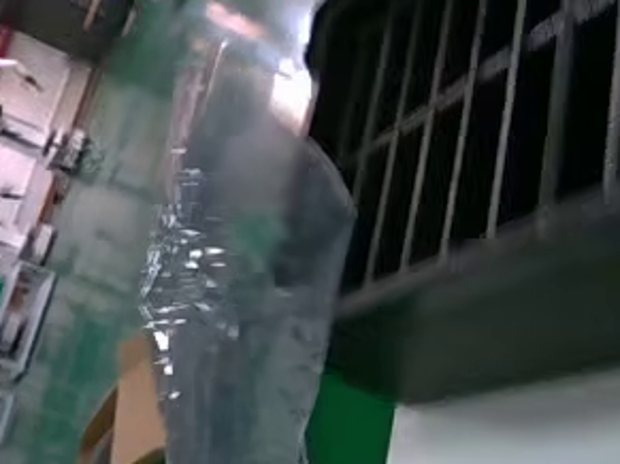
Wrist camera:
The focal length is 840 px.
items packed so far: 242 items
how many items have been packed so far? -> 242 items
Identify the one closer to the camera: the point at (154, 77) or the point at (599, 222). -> the point at (599, 222)
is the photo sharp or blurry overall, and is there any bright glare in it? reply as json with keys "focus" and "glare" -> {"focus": "blurry", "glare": true}
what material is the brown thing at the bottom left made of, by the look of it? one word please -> cardboard
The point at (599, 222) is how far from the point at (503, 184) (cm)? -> 11.5 cm
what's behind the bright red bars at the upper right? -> the bars are grey, with darkness behind them
